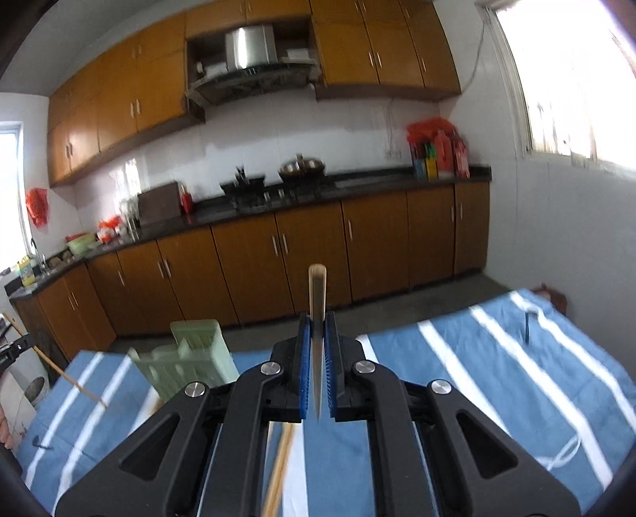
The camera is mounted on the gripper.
Between the point at (435, 330) and the point at (127, 164), what's closest to the camera?
Options: the point at (127, 164) | the point at (435, 330)
the point at (435, 330)
Is the point at (219, 196) at a shallower depth than the point at (470, 205)?
Options: No | Yes
No
Say how far the point at (470, 205) is from the point at (435, 330).
Options: 1.5m | 2.5m | 0.8m
1.5m
How far off is the point at (145, 87) from whoever took this picture?
Options: 1.1m | 0.6m | 2.0m
1.1m
What is the direct line distance between the point at (219, 196) and the point at (443, 93)?
Options: 2.0m | 4.0m
2.0m
Report the depth value at the point at (273, 286).
Options: 1.5m | 3.8m | 2.4m
1.5m
